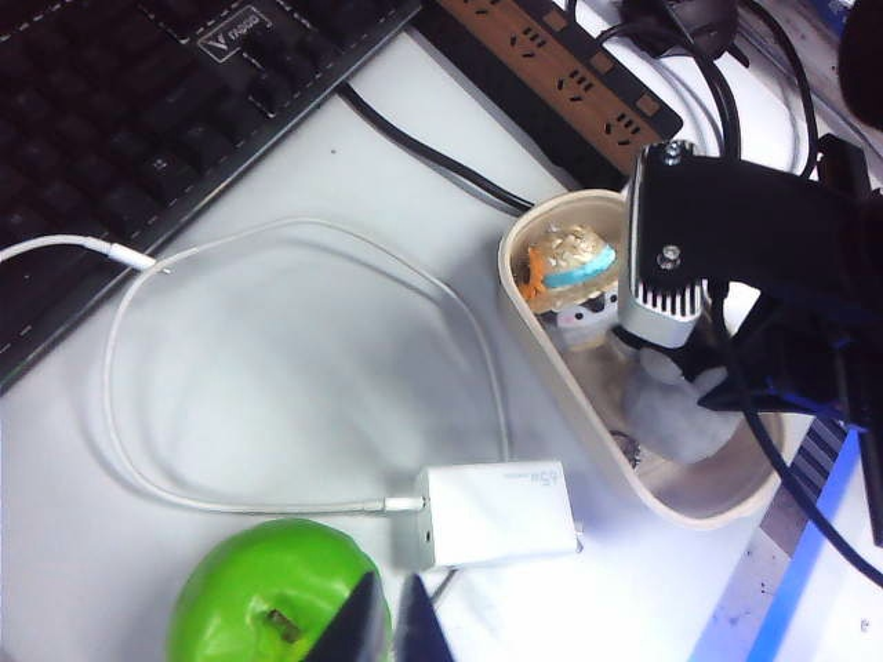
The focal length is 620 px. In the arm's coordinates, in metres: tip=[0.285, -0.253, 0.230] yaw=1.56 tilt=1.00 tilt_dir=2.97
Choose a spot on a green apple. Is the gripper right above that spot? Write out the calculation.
Green apple: at (265, 593)
Going straight down, the gripper lands at: (308, 626)
Gap right in the picture ≈ -0.020 m
Gap up in the picture ≈ 0.007 m
Picture right, in the arm's axes = (cos(yaw), sin(yaw)) = (cos(1.56), sin(1.56)) = (0.011, 1.000)
Picture up, in the arm's axes = (-sin(yaw), cos(yaw)) = (-1.000, 0.011)
Move = gap right × picture right + gap up × picture up = -0.020 × (0.011, 1.000) + 0.007 × (-1.000, 0.011) = (-0.007, -0.020) m
Target = tip + move = (0.285, -0.253) + (-0.007, -0.020) = (0.278, -0.273) m
Length of the move = √((-0.007)² + (-0.020)²) = 0.021 m
Lined up (within 0.02 m)? 0.021 ≥ 0.02, so no
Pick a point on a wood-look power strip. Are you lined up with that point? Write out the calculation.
Wood-look power strip: at (541, 68)
Going straight down, the gripper lands at: (308, 626)
Gap right in the picture ≈ 0.102 m
Gap up in the picture ≈ 0.328 m
Picture right, in the arm's axes = (cos(yaw), sin(yaw)) = (cos(1.56), sin(1.56)) = (0.011, 1.000)
Picture up, in the arm's axes = (-sin(yaw), cos(yaw)) = (-1.000, 0.011)
Move = gap right × picture right + gap up × picture up = 0.102 × (0.011, 1.000) + 0.328 × (-1.000, 0.011) = (-0.327, 0.106) m
Target = tip + move = (0.285, -0.253) + (-0.327, 0.106) = (-0.042, -0.147) m
Length of the move = √((-0.327)² + 0.106²) = 0.344 m
Lined up (within 0.02 m)? 0.344 ≥ 0.02, so no
